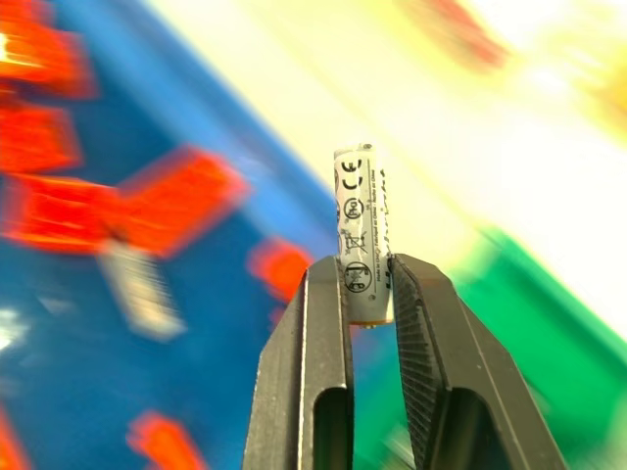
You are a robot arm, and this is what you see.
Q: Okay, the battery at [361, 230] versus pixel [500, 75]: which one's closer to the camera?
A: the battery at [361, 230]
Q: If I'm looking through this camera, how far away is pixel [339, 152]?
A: about 0.108 m
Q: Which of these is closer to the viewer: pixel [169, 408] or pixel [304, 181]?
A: pixel [169, 408]
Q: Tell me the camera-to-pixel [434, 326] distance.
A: about 0.066 m
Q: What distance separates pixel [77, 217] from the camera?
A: about 0.184 m
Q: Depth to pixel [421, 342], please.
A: about 0.067 m
